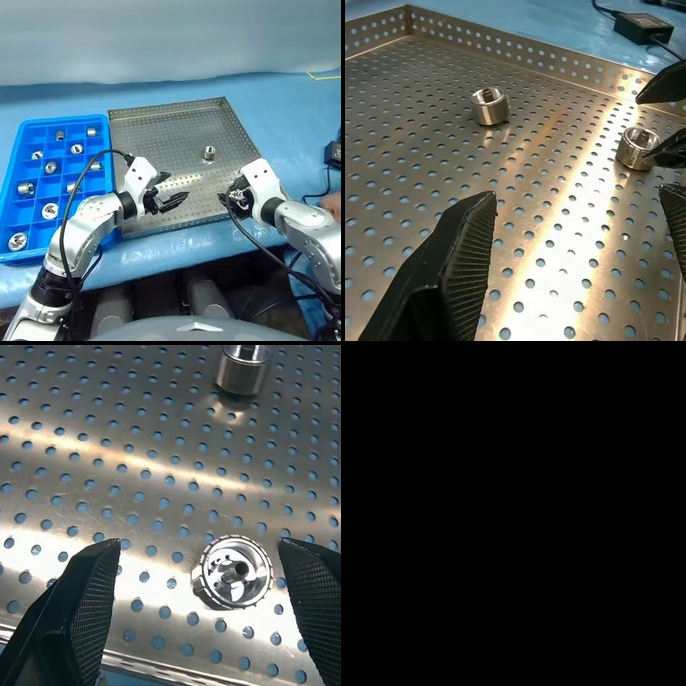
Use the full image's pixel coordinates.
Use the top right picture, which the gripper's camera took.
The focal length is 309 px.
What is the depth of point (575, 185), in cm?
24.1
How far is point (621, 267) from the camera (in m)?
0.192
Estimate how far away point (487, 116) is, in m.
0.276
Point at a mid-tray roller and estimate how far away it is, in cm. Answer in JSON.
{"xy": [490, 106], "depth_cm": 26.9}
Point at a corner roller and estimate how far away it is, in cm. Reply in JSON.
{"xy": [639, 147], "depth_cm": 24.5}
